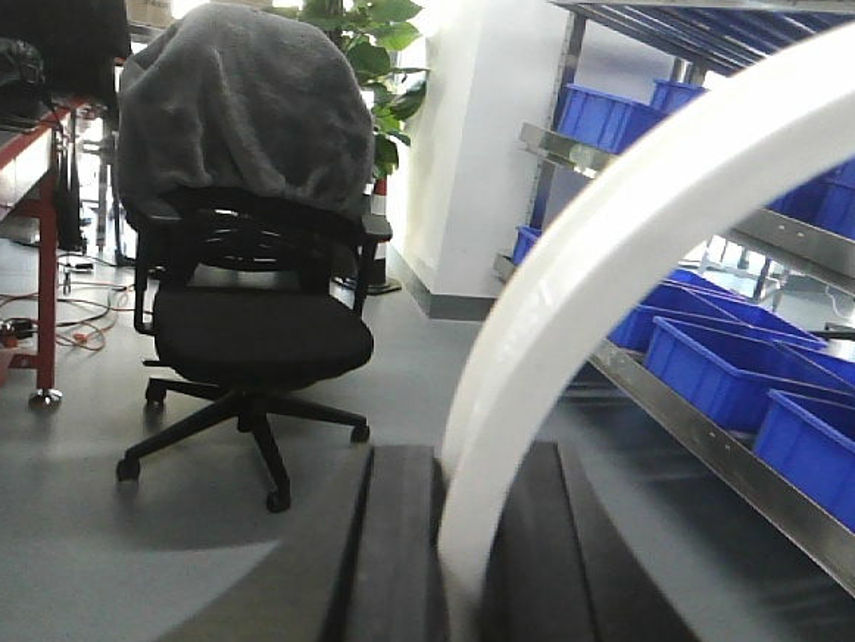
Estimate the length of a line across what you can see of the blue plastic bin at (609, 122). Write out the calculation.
Actual span ≈ 15.9 cm
Opposite edges: (603, 149), (617, 96)
Span in pixels = √((617 − 603)² + (149 − 96)²) = 55 px
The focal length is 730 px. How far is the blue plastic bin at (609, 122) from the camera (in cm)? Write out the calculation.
Distance = focal length × actual span / span in pixels = 730 × 15.9 / 55 = 211.0 cm
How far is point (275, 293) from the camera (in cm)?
194.6
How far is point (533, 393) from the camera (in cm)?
8.0
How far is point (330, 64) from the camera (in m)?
1.93
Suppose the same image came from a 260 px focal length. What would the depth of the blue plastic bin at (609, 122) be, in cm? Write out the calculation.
Distance = focal length × actual span / span in pixels = 260 × 15.9 / 55 = 75.2 cm
